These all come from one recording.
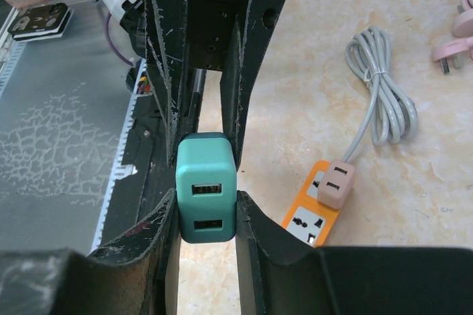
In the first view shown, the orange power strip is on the right.
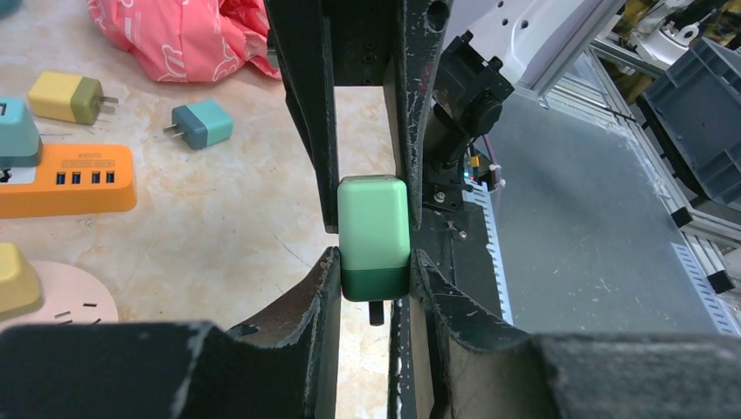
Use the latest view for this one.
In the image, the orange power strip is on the left.
